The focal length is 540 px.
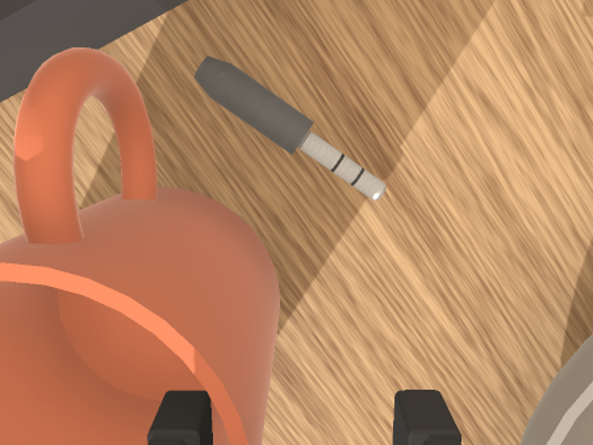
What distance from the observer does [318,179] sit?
0.18 m

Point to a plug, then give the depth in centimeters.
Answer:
[279, 121], 16.1 centimeters

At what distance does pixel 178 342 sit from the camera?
0.09m

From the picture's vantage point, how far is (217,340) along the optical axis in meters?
0.10

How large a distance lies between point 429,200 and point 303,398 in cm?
8.2

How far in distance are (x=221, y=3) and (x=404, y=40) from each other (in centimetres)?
5.6

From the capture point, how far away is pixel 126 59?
0.17 m

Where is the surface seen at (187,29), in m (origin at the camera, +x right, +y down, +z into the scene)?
(-0.033, -0.059, 0.168)

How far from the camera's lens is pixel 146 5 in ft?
0.50

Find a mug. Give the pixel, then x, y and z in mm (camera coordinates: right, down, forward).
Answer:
[61, 371], at (-76, 48, 172)

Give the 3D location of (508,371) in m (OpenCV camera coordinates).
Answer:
(0.074, 0.052, 0.188)

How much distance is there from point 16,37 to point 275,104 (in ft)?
0.23

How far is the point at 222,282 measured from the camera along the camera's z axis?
4.71 inches

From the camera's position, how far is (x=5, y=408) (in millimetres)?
143

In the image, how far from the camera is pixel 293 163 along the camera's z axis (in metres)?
0.17
